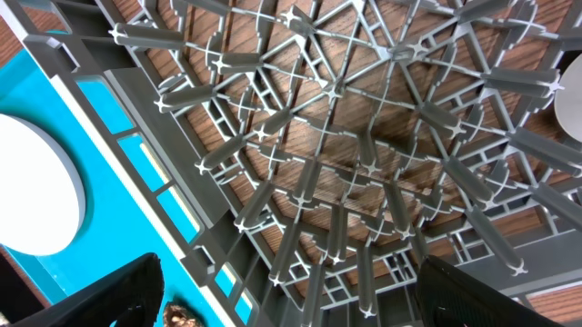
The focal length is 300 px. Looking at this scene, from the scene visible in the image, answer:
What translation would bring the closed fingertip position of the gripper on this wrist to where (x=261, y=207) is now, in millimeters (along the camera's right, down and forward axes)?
(-23, 4, 155)

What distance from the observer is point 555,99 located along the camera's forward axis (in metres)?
0.211

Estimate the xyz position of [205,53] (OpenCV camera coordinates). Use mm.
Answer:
(-68, -90, 242)

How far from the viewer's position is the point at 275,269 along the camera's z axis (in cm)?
23.8

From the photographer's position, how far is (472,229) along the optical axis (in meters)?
0.266

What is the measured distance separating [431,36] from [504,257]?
0.167m

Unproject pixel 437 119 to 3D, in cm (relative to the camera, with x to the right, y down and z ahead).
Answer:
(9.8, -2.8, 19.3)

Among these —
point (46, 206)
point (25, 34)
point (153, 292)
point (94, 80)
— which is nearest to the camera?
point (153, 292)

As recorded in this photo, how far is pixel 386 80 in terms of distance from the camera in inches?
9.49

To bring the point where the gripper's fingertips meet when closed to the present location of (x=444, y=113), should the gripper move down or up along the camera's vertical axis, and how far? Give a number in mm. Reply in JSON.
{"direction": "up", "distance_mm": 68}

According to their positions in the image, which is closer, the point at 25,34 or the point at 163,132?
the point at 25,34

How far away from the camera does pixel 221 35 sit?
0.827 feet

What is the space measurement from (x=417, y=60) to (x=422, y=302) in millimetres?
197

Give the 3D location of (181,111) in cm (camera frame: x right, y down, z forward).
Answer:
(-10.4, -4.9, 28.6)

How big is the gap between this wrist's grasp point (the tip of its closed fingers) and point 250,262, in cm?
22.5

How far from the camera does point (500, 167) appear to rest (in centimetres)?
23.8

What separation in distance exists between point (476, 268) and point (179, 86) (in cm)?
32.0

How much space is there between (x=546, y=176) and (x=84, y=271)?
0.541m

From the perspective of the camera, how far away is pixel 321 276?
0.295 meters

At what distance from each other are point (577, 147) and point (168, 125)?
1.093 feet

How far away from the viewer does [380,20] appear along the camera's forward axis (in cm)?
22.7

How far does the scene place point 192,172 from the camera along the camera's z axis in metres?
0.277

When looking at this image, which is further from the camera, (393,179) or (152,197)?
(393,179)

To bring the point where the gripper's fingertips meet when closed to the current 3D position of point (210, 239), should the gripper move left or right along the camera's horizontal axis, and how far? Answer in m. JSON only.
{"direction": "left", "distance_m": 0.069}

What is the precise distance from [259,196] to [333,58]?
0.133 metres

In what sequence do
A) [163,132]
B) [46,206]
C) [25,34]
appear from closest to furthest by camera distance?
[25,34] < [163,132] < [46,206]
